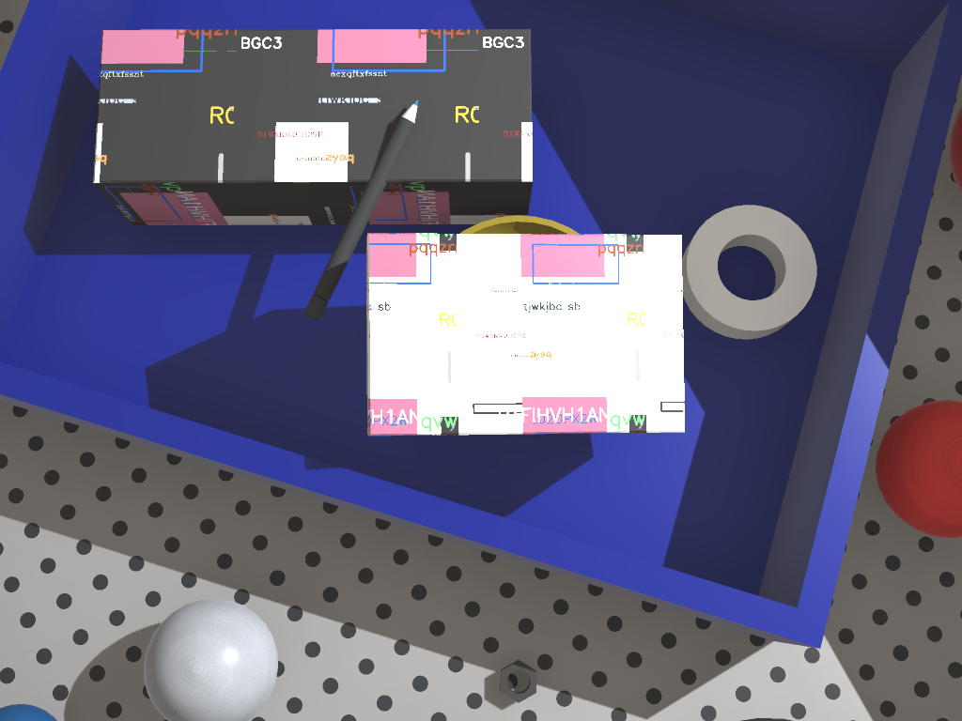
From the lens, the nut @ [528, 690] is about 21.2 inches away.
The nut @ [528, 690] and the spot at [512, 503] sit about 3.3 inches from each other.
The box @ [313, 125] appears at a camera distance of 20.8 inches.
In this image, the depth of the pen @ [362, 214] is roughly 20.6 inches.
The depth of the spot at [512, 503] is 22.1 inches.
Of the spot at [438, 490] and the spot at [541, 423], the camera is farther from the spot at [438, 490].
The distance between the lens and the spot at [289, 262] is 22.9 inches.
